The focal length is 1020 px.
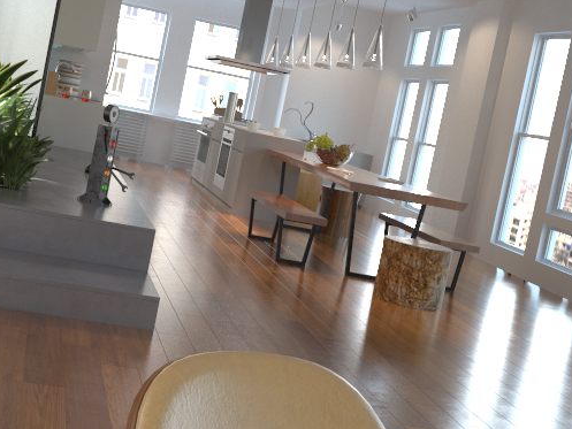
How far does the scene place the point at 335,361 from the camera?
476 centimetres

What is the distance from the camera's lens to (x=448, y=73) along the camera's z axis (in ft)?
39.8

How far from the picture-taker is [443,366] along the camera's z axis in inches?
203

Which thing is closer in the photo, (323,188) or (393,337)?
(393,337)

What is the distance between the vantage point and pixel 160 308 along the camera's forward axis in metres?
5.10

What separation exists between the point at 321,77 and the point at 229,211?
4810mm

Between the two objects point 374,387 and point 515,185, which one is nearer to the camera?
point 374,387

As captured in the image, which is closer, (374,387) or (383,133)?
(374,387)

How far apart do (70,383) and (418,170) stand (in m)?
9.53

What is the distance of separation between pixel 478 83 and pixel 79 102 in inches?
170

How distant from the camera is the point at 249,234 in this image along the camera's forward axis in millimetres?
8524

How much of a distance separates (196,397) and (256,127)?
29.6 ft

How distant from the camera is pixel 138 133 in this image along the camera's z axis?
14420 millimetres

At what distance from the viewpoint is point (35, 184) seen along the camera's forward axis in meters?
6.00

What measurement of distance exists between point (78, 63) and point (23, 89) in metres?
1.23

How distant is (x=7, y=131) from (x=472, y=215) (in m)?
6.37

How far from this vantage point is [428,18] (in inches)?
514

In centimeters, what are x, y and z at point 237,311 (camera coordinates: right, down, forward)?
(-26, 51, 544)

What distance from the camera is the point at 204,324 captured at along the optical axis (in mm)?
4948

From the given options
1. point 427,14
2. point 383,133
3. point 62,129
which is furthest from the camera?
point 383,133

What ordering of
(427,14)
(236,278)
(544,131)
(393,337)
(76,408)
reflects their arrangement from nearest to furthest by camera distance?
(76,408), (393,337), (236,278), (544,131), (427,14)

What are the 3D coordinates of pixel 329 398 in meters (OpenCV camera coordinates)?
(0.06, 0.27, 1.50)

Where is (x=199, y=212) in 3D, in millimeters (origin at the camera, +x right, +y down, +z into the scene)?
(-815, -23, 9606)
